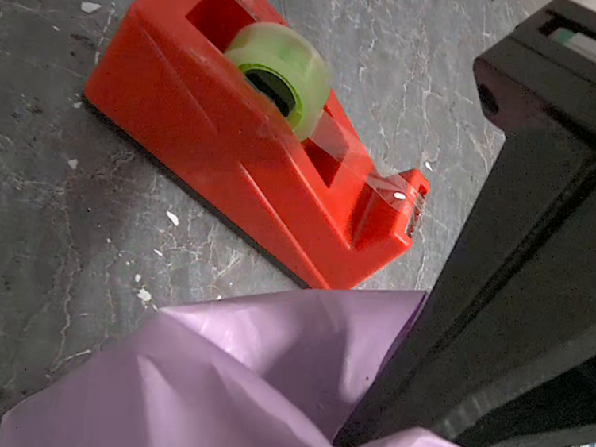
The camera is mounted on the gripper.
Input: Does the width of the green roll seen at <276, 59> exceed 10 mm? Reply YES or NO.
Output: YES.
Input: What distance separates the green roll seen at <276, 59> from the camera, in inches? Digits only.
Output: 8.5
